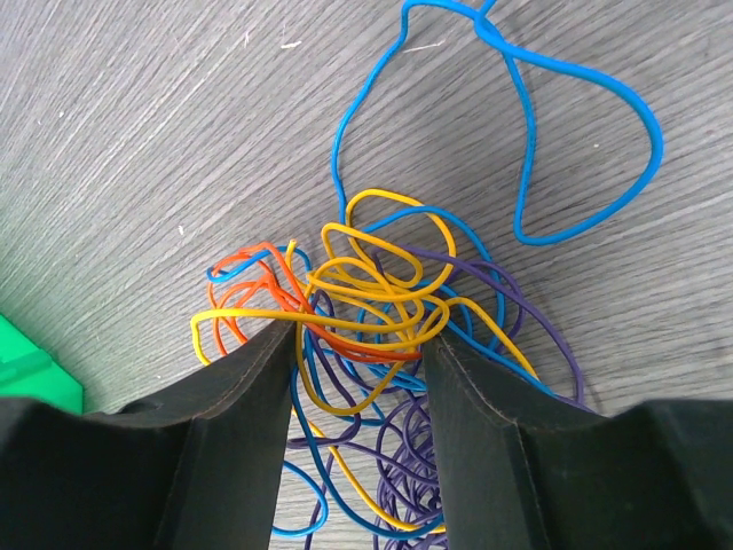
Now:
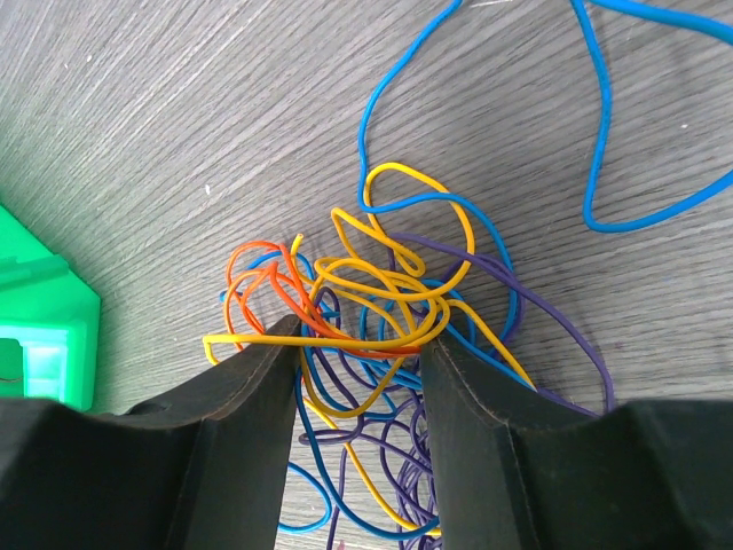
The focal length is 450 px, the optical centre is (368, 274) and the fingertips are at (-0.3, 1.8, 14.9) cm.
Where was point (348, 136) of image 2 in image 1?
[307, 173]
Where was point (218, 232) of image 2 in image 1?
[193, 269]
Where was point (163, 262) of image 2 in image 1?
[142, 303]
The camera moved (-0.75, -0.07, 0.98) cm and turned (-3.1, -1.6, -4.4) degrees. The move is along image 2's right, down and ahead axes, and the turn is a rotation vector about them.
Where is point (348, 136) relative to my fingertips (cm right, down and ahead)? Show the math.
Same point in image 1: (307, 173)
Lens distortion: small
With the camera's turn undone = (307, 173) rotated by (3.1, 1.6, 4.4) degrees = (328, 143)
Shift in x = 328 - 348 = -20 px
Pixels from centre = 328 - 368 = -40 px
Depth = (focal length * move right - pixels from centre * move ahead) / shift = (450 * (-0.75) - (-40) * 0.98) / (-20) = (-337.5 - (-39.2)) / (-20) = -298.3 / (-20) = 14.9 cm
Right of the camera = (x - centre x) * depth / focal length = (348 - 368) * 14.9 / 450 = -0.7 cm
Down from the camera = (y - centre y) * depth / focal length = (136 - 274) * 14.9 / 450 = -4.6 cm
From the fingertips = (right, down, depth) - fingertips = (-0.7, -4.6, 14.9) - (-0.3, 1.8, 14.9) = (-0.4, -6.4, 0.0) cm
If I closed now, would that point be between the fingertips? no
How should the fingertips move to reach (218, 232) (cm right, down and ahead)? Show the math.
Same point in image 1: (193, 269)
Lens distortion: small
With the camera's turn undone = (193, 269) rotated by (3.1, 1.6, 4.4) degrees = (209, 232)
Shift in x = 209 - 218 = -9 px, too small to triangulate
Estimated depth ≈ 19.3 cm
Right of the camera = (x - centre x) * depth / focal length = (218 - 368) * 19.3 / 450 = -6.4 cm
Down from the camera = (y - centre y) * depth / focal length = (232 - 274) * 19.3 / 450 = -1.8 cm
From the fingertips = (right, down, depth) - fingertips = (-6.4, -1.8, 19.3) - (-0.3, 1.8, 14.9) = (-6.1, -3.6, 4.4) cm
If I closed now, would that point be between the fingertips? no
